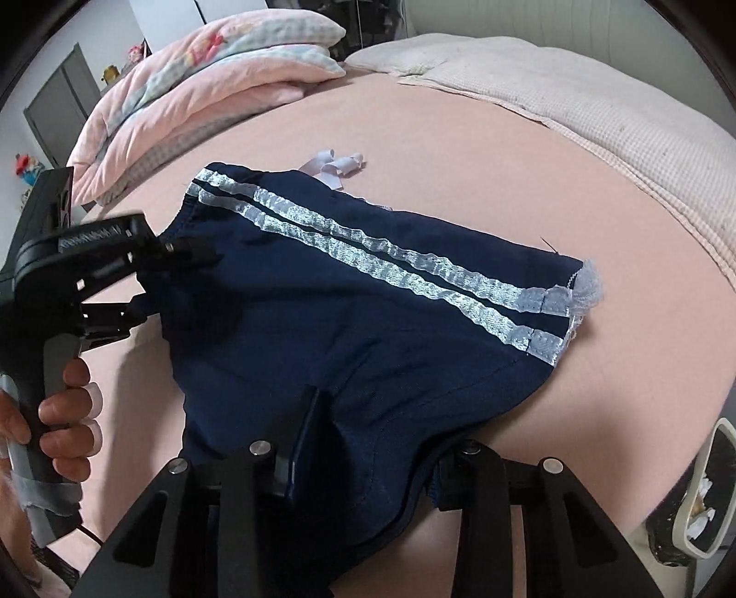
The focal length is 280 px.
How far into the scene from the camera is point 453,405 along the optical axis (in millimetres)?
106

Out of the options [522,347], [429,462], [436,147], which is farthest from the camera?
[436,147]

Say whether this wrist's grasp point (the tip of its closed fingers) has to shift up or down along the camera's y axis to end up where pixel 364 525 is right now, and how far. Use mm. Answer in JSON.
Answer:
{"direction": "down", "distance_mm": 40}

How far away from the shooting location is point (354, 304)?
0.145 m

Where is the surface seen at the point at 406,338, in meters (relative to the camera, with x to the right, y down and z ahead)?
(0.017, 0.009, 0.129)

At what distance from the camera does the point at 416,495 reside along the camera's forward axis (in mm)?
89

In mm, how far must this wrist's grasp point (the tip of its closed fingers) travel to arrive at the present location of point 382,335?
30

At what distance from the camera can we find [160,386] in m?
0.160

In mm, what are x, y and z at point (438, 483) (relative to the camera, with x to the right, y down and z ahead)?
(21, 49, 72)

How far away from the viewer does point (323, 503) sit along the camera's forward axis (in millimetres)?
91

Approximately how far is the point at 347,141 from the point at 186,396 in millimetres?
315

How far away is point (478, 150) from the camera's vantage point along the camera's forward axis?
231 millimetres

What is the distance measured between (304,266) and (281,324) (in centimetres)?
3.7

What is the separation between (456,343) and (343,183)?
7.33 inches

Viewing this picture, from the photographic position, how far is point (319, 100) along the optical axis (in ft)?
1.539

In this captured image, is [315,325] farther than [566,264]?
Yes

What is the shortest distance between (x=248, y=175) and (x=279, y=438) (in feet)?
0.607

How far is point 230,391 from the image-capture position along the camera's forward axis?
133mm

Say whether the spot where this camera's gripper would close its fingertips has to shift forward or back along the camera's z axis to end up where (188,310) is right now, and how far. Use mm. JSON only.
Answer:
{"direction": "forward", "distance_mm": 36}

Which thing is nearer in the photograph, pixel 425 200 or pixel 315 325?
pixel 315 325

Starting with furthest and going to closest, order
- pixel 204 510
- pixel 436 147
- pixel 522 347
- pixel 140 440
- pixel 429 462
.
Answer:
pixel 436 147
pixel 140 440
pixel 522 347
pixel 429 462
pixel 204 510

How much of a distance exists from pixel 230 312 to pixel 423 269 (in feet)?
0.383

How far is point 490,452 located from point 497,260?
8.9cm

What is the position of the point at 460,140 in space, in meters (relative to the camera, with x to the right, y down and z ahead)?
(0.098, -0.191, 0.247)

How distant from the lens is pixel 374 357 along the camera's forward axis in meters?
0.126

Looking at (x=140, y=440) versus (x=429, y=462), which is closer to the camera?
(x=429, y=462)

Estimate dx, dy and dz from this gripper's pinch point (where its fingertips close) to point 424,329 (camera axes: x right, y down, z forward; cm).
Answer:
(2.5, -3.2, 0.1)
